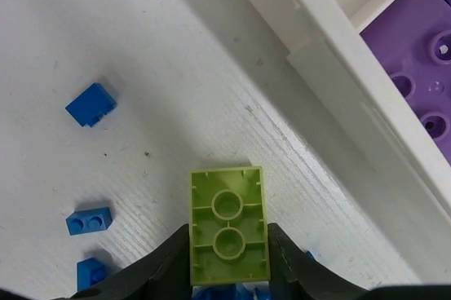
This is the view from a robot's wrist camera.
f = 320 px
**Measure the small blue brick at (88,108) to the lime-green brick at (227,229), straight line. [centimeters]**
7.3 centimeters

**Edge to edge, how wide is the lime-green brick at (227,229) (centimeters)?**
3.2 centimeters

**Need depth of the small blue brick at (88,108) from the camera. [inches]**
5.0 inches

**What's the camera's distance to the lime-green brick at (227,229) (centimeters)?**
13.0 centimeters

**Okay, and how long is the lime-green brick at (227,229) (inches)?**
1.9 inches

